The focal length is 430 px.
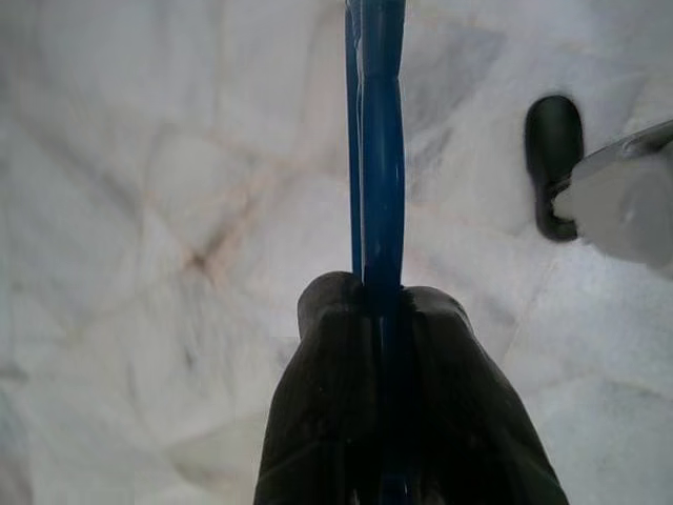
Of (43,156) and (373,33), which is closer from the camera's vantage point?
(373,33)

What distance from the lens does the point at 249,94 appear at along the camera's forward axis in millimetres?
682

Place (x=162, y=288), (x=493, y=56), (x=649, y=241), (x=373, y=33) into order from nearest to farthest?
(x=373, y=33) → (x=649, y=241) → (x=493, y=56) → (x=162, y=288)

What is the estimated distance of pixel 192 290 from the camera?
79.1 cm

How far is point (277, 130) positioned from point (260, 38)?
140 millimetres

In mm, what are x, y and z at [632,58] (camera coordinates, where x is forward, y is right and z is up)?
(533, 372, 245)

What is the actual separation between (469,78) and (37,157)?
0.91 metres

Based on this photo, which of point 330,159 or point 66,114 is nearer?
point 330,159

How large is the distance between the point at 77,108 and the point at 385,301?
3.350 feet

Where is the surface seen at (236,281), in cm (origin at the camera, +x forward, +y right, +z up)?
(75.4, -18.1, -5.2)

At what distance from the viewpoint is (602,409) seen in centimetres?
61.4

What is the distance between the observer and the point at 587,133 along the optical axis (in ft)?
1.85

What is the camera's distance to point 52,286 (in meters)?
0.93

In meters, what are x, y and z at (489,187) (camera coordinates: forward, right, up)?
(0.607, 0.216, 0.092)

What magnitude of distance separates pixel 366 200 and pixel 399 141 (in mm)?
13

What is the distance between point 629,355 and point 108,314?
93.0 centimetres

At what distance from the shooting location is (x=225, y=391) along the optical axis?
79.2cm

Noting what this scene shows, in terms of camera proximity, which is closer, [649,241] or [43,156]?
[649,241]

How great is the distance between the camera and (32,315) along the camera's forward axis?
0.96 metres

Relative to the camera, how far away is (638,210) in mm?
358

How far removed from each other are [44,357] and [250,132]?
724 millimetres

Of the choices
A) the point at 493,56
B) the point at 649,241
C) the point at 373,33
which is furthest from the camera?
the point at 493,56

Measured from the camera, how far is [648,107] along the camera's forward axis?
538mm
